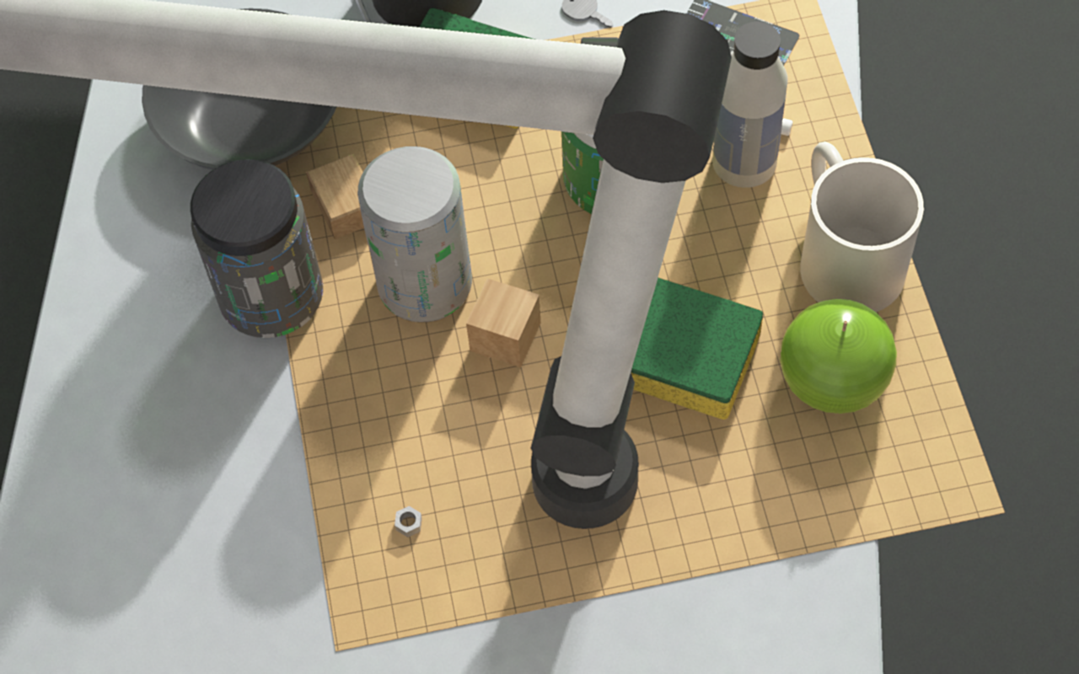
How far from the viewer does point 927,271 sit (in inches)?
87.46

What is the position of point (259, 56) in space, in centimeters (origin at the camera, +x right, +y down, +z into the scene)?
(-12.9, -13.0, 84.9)

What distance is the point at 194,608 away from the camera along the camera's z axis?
1169 millimetres

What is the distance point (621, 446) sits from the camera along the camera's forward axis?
117.5 cm

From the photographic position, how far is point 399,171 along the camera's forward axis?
118.2 centimetres

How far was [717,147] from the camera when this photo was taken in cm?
129.3

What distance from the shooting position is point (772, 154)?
4.231 ft

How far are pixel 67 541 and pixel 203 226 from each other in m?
0.225

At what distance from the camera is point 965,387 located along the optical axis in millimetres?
2142

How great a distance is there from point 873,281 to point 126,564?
522 millimetres

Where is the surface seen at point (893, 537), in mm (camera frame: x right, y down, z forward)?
(395, 224, 2051)

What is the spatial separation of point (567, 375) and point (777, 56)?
29.8 cm

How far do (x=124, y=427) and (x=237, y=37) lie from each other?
1.491 ft

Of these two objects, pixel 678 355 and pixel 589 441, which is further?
pixel 678 355

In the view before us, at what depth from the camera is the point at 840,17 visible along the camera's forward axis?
1.388 m

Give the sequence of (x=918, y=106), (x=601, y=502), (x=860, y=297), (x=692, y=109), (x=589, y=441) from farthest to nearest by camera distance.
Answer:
(x=918, y=106) > (x=860, y=297) > (x=601, y=502) > (x=589, y=441) > (x=692, y=109)

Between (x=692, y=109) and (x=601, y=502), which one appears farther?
(x=601, y=502)
